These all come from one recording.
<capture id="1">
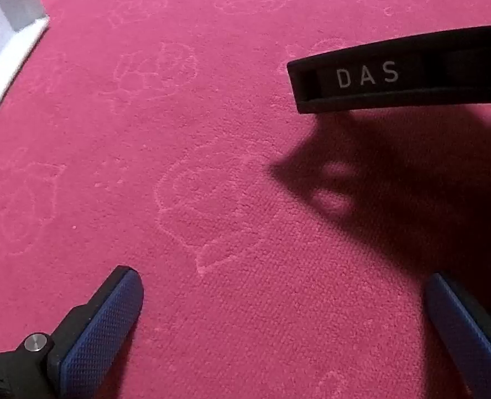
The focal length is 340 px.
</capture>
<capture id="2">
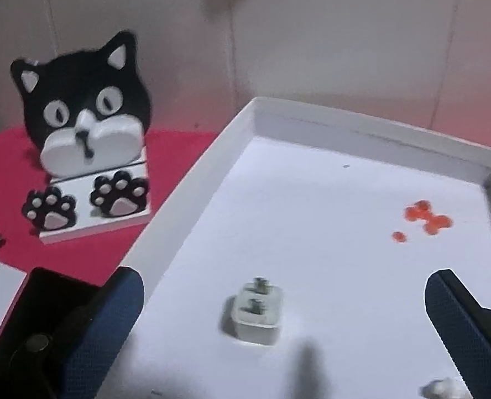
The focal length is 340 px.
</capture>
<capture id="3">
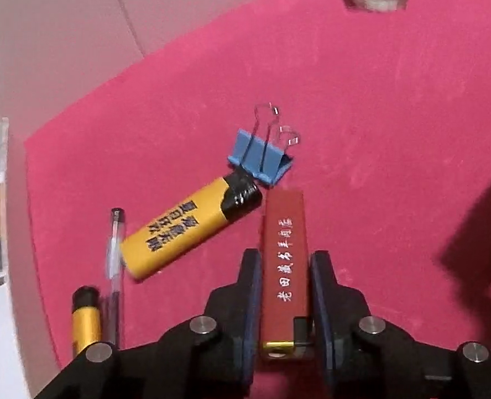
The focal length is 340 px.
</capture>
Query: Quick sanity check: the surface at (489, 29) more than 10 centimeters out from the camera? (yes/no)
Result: Yes.
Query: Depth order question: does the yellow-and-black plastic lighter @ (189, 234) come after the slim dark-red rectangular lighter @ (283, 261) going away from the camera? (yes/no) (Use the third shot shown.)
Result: Yes.
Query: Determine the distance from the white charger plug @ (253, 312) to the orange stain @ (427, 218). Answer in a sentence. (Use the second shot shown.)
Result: I'd say 16.2 centimeters.
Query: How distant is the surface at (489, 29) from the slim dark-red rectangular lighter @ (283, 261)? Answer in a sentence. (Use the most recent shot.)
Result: The distance is about 28.7 centimeters.
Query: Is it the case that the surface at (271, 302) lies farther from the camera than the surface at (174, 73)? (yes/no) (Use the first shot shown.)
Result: No.
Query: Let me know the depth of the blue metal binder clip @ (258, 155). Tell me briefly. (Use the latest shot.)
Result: Roughly 18.0 centimeters.
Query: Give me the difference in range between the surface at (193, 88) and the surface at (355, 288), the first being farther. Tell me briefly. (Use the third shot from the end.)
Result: Approximately 5.9 centimeters.
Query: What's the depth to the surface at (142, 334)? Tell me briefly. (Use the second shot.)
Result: 19.1 centimeters, roughly.
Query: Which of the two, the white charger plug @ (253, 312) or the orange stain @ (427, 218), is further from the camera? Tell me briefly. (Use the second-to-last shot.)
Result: The orange stain, I'd say.
